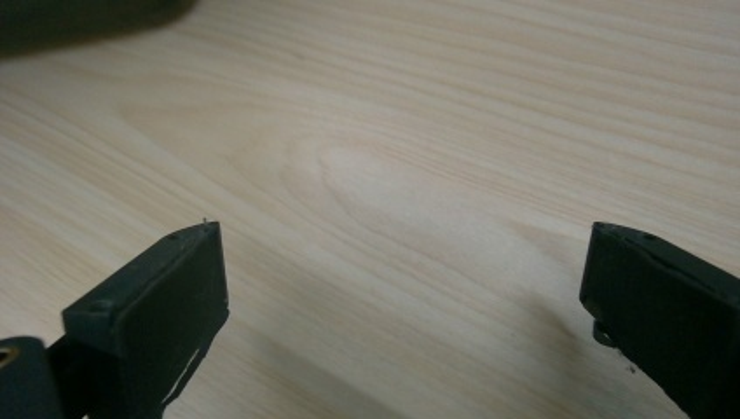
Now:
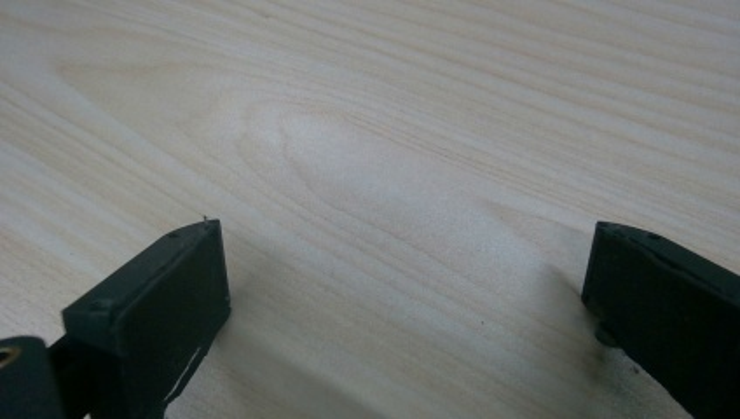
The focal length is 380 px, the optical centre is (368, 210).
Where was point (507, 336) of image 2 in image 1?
[537, 347]
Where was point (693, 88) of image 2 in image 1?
[707, 109]
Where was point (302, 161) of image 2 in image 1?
[341, 189]
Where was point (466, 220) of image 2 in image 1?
[494, 240]
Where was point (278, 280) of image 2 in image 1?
[323, 298]
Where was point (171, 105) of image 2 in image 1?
[221, 142]
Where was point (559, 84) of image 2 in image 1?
[576, 111]
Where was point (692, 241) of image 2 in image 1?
[712, 256]
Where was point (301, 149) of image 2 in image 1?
[338, 178]
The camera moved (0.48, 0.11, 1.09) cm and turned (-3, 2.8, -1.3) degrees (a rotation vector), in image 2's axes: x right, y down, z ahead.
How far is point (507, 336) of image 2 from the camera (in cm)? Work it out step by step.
In image 1: (537, 347)
Lens distortion: small
Corrected for the turn = (537, 347) rotated by (3, -2.8, 1.3) degrees = (510, 326)
Shift in y = 326 − 336 = -10 px
Pixels from centre = 326 − 210 = 116 px
Depth = (focal length × move down − pixels from centre × move ahead) ÷ shift = (380 × 0.11 − 116 × 1.09) ÷ (-10) = (41.8 − 126.44) ÷ (-10) = -84.64 ÷ (-10) = 8.5 cm
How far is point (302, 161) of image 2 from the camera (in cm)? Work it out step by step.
In image 1: (341, 189)
Lens distortion: small
Corrected for the turn = (341, 189) rotated by (3, -2.8, 1.3) degrees = (323, 168)
Shift in x = 323 − 302 = 21 px
Pixels from centre = 323 − 368 = -45 px
Depth = (focal length × move right − pixels from centre × move ahead) ÷ shift = (380 × 0.48 − (-45) × 1.09) ÷ 21 = (182.4 − (-49.05)) ÷ 21 = 231.45 ÷ 21 = 11.0 cm
